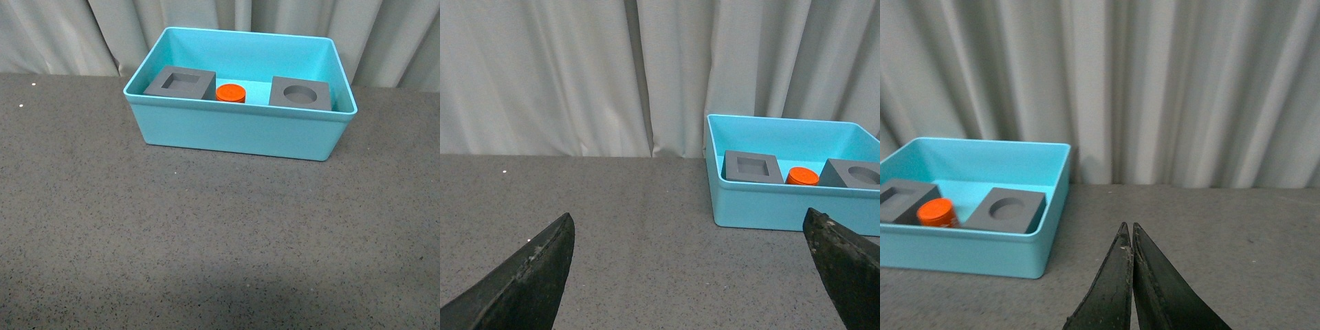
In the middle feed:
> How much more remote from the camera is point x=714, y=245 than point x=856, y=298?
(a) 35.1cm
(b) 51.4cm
(a)
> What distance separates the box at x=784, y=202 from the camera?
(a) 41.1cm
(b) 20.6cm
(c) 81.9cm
(a)
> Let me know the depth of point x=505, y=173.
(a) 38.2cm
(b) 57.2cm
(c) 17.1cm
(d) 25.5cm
(b)
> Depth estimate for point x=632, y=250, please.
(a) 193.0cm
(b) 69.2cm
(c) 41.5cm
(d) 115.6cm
(c)
